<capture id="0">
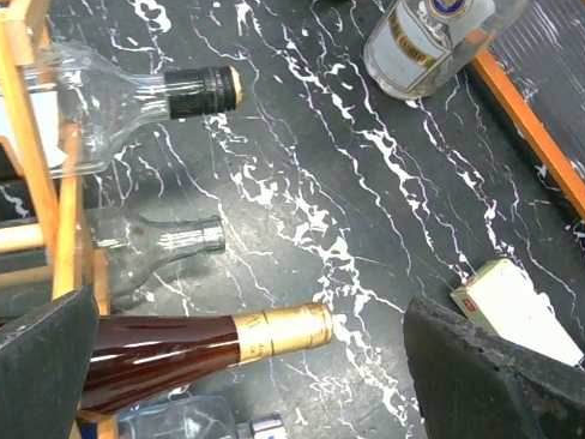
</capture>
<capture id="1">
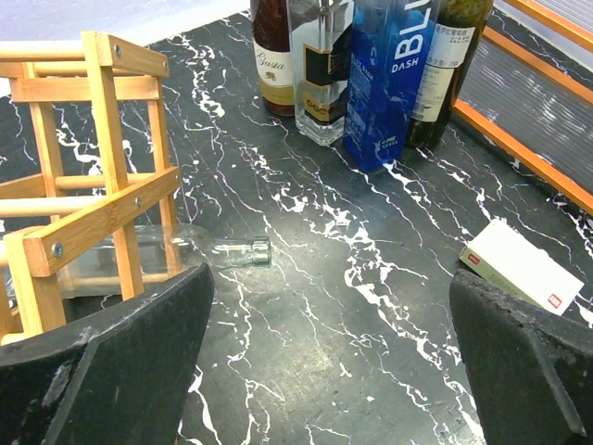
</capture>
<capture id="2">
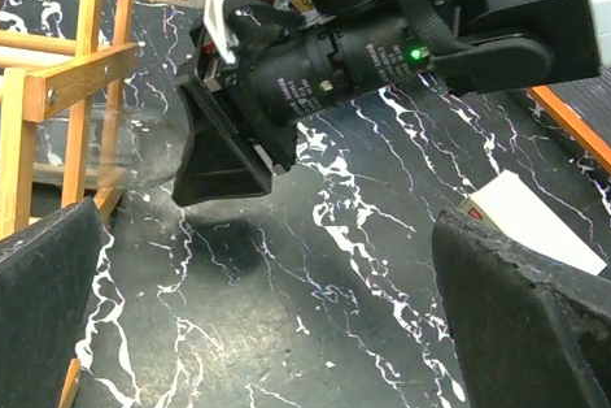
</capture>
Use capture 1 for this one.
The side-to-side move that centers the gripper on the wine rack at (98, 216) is 137 mm to the left.
